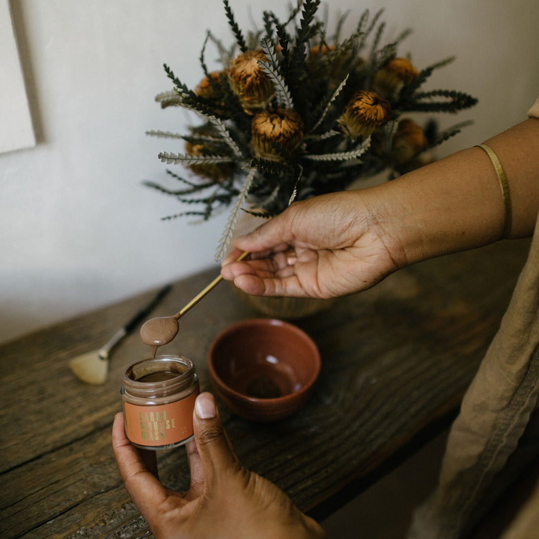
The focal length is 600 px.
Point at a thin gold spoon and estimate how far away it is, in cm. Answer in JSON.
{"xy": [170, 323], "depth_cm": 45.7}
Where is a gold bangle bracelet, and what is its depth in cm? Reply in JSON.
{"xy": [502, 188], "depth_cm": 45.8}
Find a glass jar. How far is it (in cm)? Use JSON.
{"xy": [159, 402], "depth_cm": 42.2}
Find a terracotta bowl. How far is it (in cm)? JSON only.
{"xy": [263, 368], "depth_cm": 55.9}
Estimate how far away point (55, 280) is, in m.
0.587
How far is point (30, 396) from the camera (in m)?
0.531
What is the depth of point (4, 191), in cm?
51.4
